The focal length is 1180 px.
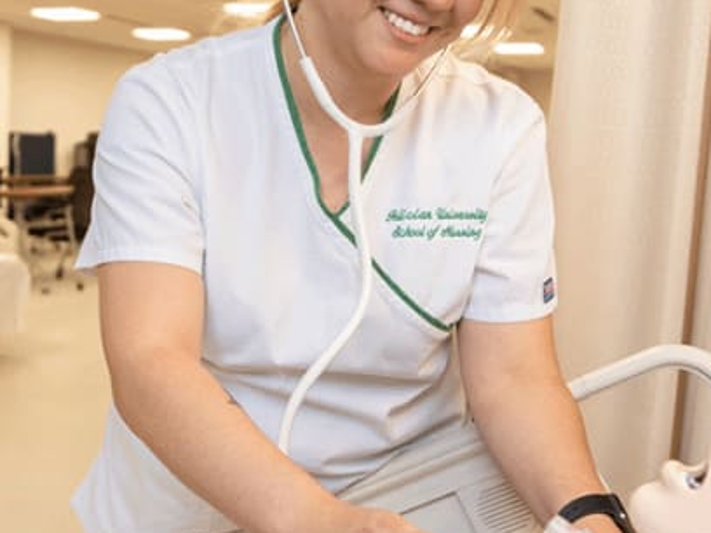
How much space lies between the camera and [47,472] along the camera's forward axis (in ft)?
12.4

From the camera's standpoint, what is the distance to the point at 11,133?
12.2 metres

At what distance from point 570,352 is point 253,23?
62cm

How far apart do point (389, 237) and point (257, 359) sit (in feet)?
0.61

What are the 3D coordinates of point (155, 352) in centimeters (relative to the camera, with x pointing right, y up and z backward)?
(-18, -8, -108)

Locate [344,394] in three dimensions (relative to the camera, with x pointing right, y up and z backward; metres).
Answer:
(-0.01, -0.14, -1.27)

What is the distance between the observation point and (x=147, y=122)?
1.18 meters

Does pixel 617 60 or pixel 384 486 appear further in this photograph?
pixel 617 60

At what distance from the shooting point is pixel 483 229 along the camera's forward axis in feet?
4.27

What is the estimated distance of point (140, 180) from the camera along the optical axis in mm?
1149

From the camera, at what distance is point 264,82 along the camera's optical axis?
125cm

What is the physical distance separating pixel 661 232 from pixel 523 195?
0.35m

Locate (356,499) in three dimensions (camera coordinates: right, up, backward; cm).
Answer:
(0, -25, -127)

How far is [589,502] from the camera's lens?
1.10 metres

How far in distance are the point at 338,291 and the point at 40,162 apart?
39.1 ft

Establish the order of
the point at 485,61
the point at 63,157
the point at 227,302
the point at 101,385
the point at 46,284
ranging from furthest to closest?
the point at 63,157
the point at 46,284
the point at 101,385
the point at 485,61
the point at 227,302

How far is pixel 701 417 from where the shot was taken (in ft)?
5.37

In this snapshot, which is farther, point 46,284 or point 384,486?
point 46,284

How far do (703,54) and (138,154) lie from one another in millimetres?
762

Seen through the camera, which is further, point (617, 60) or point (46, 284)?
point (46, 284)

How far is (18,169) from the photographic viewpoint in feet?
39.7

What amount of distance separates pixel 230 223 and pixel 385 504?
13.3 inches

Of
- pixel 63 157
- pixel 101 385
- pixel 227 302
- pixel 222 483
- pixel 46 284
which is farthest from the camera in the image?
pixel 63 157
